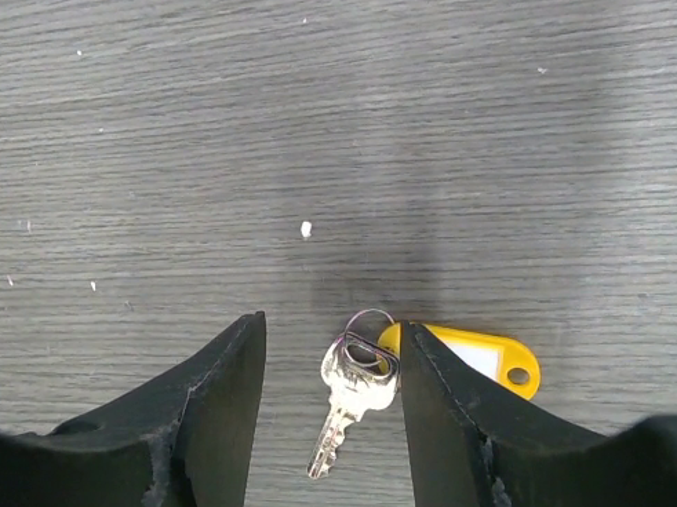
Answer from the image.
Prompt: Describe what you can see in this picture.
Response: Two black gripper fingers reach in from the bottom edge over a grey wood-grain surface. Near them is a silver key on a ring with a yellow tag that has a white label. A few small white specks are scattered across the rest of the surface.

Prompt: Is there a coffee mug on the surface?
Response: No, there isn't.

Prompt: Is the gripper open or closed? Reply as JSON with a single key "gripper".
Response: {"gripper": "open"}

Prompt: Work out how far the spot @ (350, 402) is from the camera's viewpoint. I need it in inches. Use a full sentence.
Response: Judging by eye, the spot @ (350, 402) is 6.8 inches from the camera.

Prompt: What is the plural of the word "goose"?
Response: Geese.

